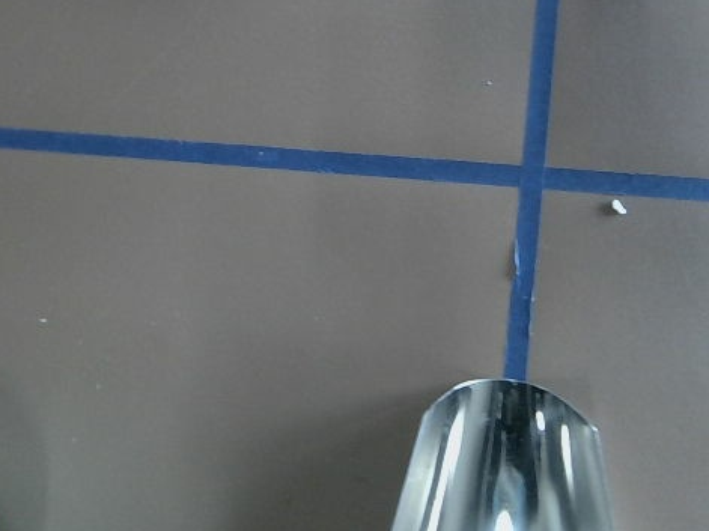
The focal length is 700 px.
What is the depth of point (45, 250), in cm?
32.2
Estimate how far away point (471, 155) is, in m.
0.312
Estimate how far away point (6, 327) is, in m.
0.320
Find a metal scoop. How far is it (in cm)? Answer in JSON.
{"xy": [503, 506], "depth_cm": 27.8}
